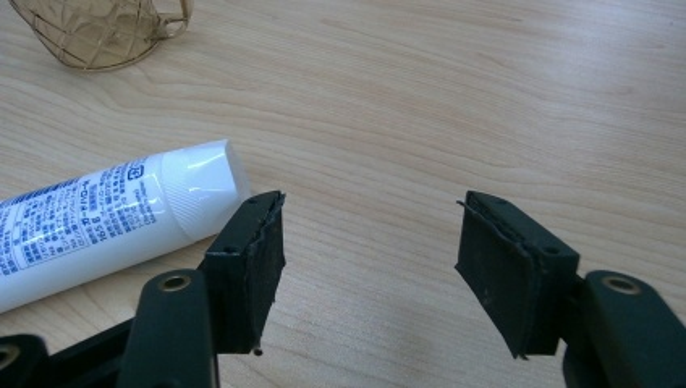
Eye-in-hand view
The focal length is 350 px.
- Please determine how far apart point (x=416, y=343) and point (x=33, y=156) are. [millimeters]
- About 212 mm.
- Point (x=33, y=156): how much farther than point (x=416, y=343)? [millimeters]
- About 50 mm.
- Compare the depth of point (x=421, y=115) and point (x=571, y=257). Which is farther?
- Point (x=421, y=115).
- What's the distance from my viewpoint to point (x=54, y=189)? [millimeters]
- About 133 mm.
